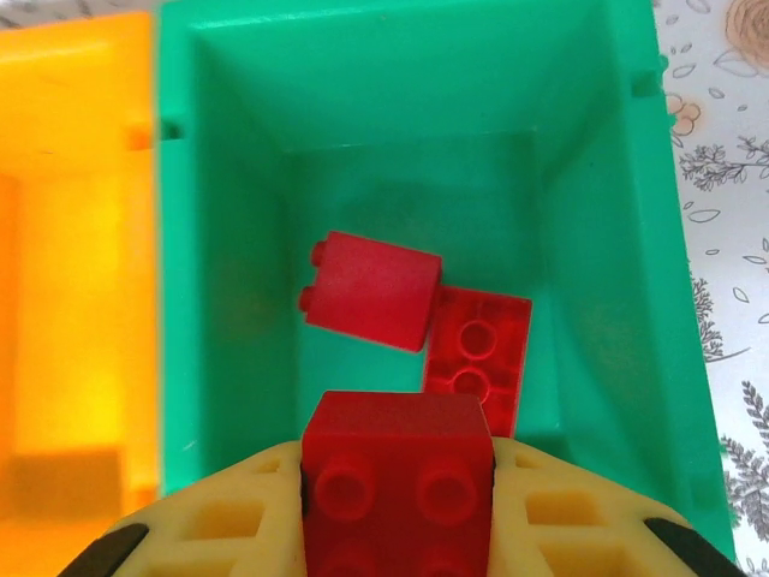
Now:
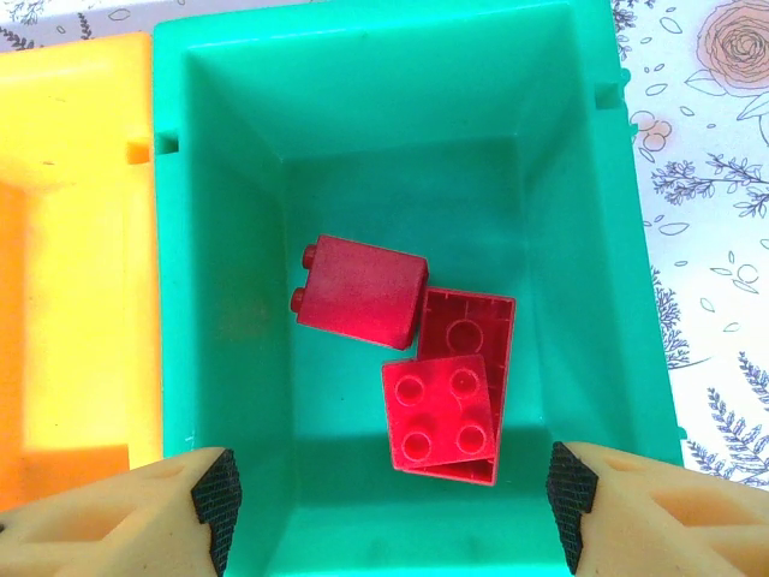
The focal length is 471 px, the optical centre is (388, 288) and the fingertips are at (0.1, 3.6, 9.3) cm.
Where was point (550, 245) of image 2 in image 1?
[572, 243]
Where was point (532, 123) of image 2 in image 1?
[555, 116]
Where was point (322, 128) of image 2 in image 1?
[332, 117]
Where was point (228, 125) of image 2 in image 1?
[238, 114]
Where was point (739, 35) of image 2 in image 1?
out of view
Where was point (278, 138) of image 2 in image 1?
[285, 129]
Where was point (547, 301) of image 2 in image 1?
[567, 301]
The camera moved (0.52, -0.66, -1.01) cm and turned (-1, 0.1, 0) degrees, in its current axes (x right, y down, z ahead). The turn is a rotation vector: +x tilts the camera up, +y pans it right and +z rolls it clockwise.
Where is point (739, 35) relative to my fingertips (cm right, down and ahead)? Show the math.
In image 1: out of view, so can't triangulate
Depth ≈ 18.8 cm
Right of the camera ≈ 14.2 cm
Down from the camera ≈ -10.2 cm
From the fingertips = (right, down, depth) - fingertips = (14.2, -10.2, 18.8) - (0.1, 3.6, 9.3) = (14.1, -13.8, 9.5) cm
Between the fingers? no
